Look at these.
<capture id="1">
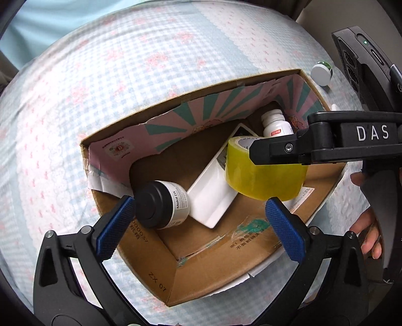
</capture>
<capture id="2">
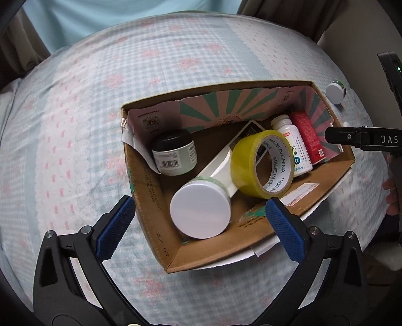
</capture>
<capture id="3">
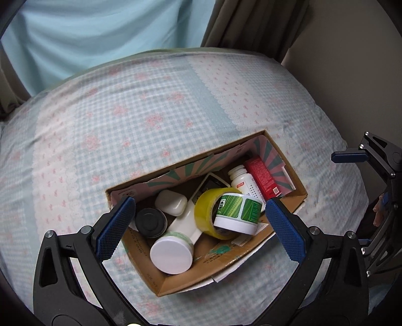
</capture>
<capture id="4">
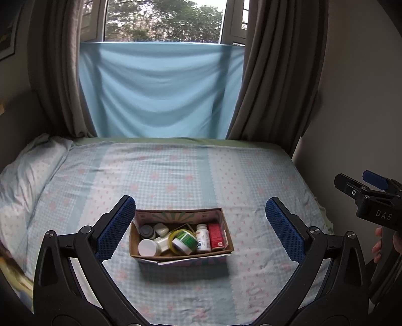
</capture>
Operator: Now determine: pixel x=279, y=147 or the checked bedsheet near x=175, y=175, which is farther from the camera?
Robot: Pixel x=279, y=147.
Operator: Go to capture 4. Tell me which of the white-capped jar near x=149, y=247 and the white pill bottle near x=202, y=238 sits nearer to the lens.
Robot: The white-capped jar is closer to the camera.
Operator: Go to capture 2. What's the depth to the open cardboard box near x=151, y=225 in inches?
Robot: 4.8 in or so.
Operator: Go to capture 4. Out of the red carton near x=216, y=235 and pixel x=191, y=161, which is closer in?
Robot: Looks like the red carton near x=216, y=235.
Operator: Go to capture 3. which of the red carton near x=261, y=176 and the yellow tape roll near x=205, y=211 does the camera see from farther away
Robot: The red carton is farther.
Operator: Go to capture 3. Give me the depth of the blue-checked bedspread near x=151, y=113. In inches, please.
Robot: Maybe 15.3 in.
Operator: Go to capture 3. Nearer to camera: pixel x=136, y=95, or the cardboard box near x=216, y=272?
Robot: the cardboard box near x=216, y=272
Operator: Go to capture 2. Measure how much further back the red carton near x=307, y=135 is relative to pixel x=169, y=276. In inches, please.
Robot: I'd say 2.3 in.
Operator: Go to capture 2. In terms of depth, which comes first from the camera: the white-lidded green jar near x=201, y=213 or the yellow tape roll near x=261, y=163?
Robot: It's the white-lidded green jar.
